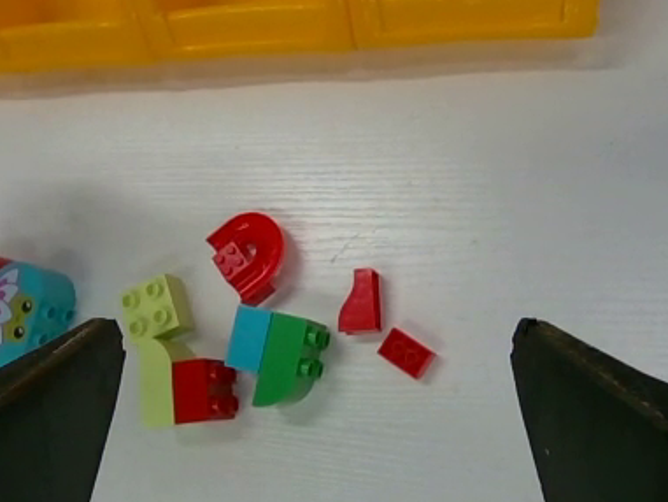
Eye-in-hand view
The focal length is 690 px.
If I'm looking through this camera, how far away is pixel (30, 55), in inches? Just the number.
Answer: 16.4
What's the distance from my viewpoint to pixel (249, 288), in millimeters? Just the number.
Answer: 366
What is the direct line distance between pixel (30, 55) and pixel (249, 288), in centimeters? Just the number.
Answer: 20.7
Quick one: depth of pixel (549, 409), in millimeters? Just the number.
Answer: 126
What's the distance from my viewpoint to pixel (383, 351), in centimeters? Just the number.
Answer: 34.8
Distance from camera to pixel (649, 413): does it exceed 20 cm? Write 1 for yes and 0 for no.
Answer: 0
